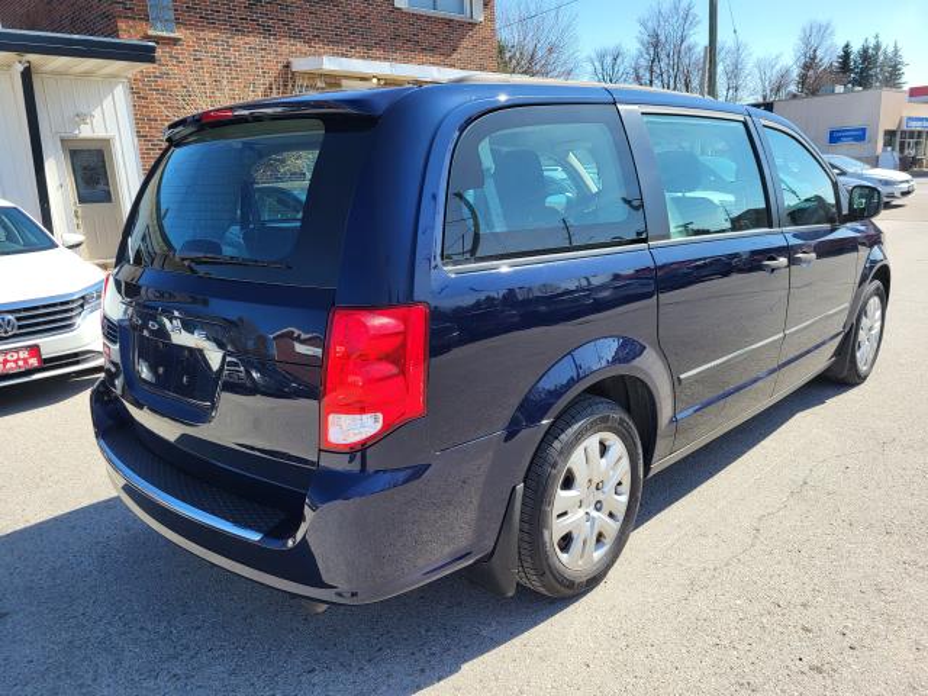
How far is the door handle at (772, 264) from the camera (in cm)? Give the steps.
Endpoints: (761, 267), (788, 261)
Real size ≈ 11.6 cm
Size in the image = √((788 − 761)² + (267 − 261)²) = 28 px
Focal length ≈ 700 px
Distance = focal length × real size / size in the image = 700 × 11.6 / 28 = 290.0 cm
